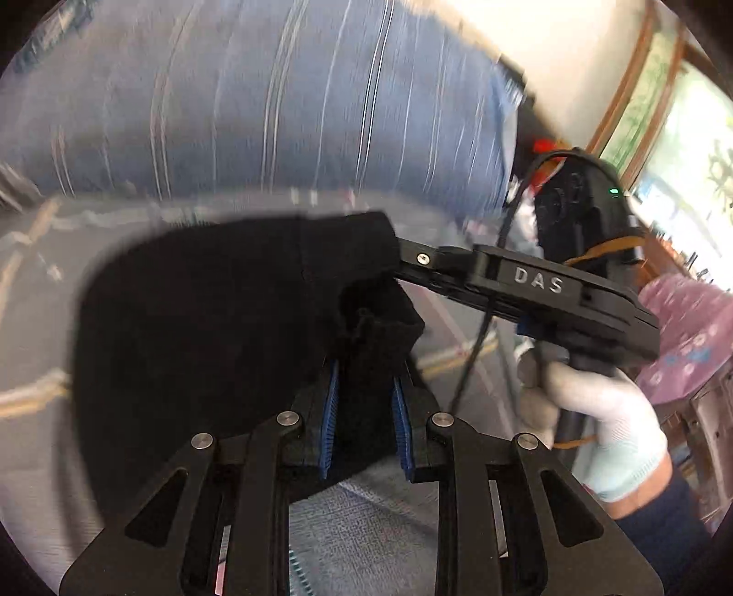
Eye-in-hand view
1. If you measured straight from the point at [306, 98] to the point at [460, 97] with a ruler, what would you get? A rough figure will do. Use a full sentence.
The distance of the point at [306, 98] from the point at [460, 97] is about 35 cm.
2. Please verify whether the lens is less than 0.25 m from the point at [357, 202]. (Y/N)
N
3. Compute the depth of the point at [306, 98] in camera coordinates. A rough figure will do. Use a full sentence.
Along the camera's viewing axis, the point at [306, 98] is 32 cm out.
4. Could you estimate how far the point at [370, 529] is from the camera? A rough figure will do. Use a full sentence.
The distance between the lens and the point at [370, 529] is 13 cm.
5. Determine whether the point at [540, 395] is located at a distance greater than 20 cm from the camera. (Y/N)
N
